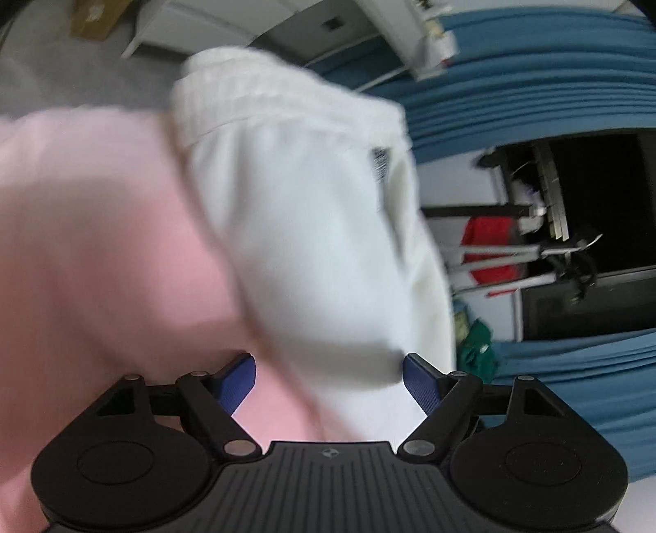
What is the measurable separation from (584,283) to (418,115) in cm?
126.0

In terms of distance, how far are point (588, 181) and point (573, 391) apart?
1340 millimetres

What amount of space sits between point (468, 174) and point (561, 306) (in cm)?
101.3

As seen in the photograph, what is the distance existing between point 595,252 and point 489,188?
0.854 metres

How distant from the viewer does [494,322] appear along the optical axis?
1663mm

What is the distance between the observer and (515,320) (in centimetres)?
162.1

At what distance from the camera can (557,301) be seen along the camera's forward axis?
1.566m

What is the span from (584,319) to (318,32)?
237.5cm

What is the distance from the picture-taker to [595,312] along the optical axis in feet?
4.718

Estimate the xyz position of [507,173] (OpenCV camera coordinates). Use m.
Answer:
(0.994, -0.639, 1.466)

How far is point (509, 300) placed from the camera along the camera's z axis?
5.318 ft

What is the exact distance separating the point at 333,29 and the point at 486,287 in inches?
62.80

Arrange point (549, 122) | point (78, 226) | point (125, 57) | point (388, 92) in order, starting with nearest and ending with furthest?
point (78, 226) < point (125, 57) < point (549, 122) < point (388, 92)

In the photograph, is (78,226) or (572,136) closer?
(78,226)

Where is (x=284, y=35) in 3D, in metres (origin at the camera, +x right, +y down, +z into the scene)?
(-0.264, -1.412, 1.303)

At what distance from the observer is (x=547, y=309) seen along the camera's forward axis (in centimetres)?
160.9

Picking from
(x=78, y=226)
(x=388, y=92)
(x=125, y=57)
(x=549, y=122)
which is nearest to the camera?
(x=78, y=226)

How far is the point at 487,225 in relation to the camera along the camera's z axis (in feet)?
3.942

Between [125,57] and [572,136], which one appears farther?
[572,136]

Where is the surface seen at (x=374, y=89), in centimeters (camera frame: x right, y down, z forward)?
(25.6, -117.4, 157.5)

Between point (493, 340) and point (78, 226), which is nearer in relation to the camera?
point (78, 226)

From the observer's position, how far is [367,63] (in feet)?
4.955

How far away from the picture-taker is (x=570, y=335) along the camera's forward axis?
1.548 m
